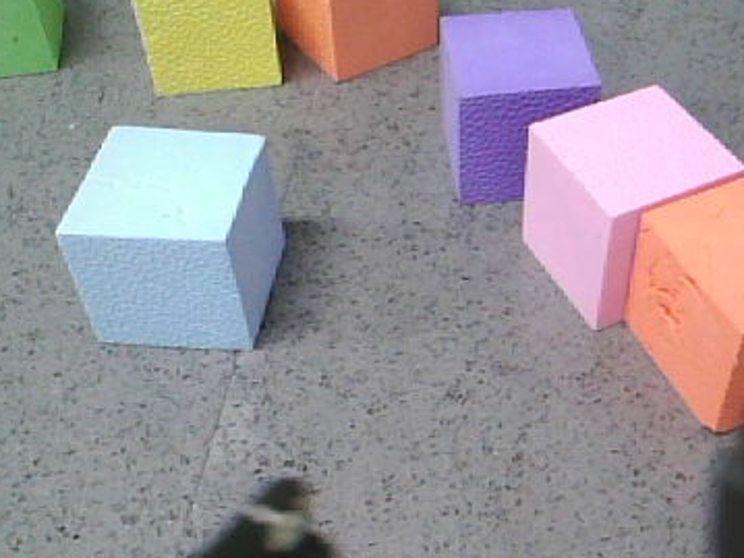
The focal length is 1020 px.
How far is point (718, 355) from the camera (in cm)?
34.3
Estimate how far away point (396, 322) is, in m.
0.404
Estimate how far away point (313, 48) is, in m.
0.520
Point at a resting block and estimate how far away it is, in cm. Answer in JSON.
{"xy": [173, 235], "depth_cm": 35.3}
